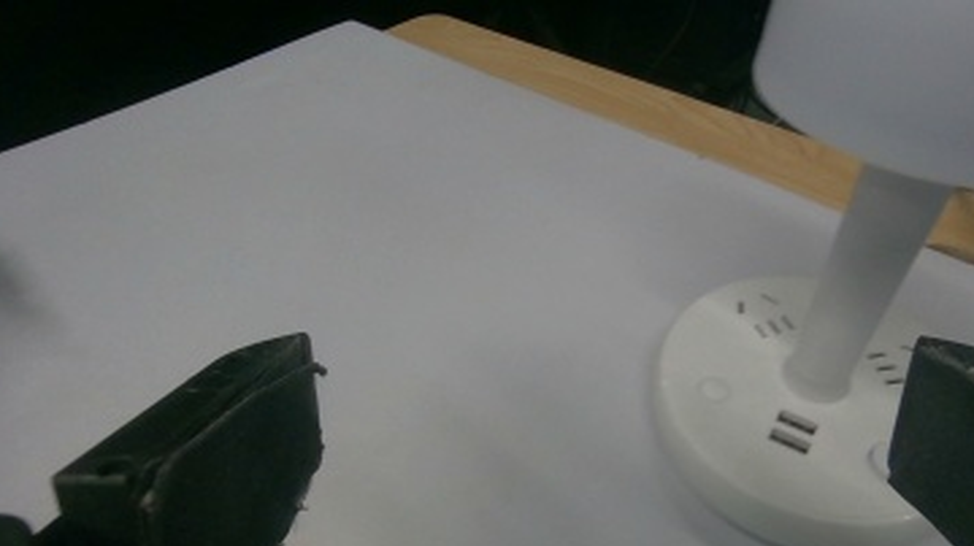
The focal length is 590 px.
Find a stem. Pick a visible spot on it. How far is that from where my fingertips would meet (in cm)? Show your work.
Where the fingertips would meet: pixel (589, 358), depth ≈ 11.2 cm
Stem: pixel (864, 285), depth ≈ 17.3 cm
Forward = object depth − fingertip depth = 17.3 − 11.2 = 6.1 cm
Right of the fingertips ≈ 8.6 cm
Down from the fingertips ≈ -1.8 cm
Total distance = √(forward² + right² + down²) = √(6.1² + 8.6² + (-1.8)²) = 10.7 cm
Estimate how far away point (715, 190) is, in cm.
34.9
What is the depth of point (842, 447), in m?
0.199
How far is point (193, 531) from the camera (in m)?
0.060
